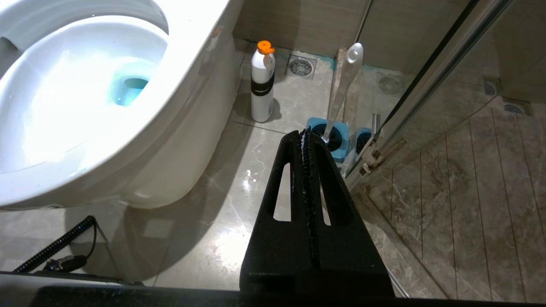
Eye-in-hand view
Pixel [196, 245] — depth (centimeters)? Just the number. 67.1
Pixel [262, 127] — depth (centimeters)? Just the number. 82.7
Pixel [156, 43] — depth (centimeters)? Just the number. 55.3
Pixel [161, 228] — depth (centimeters)? Just the number. 68.6
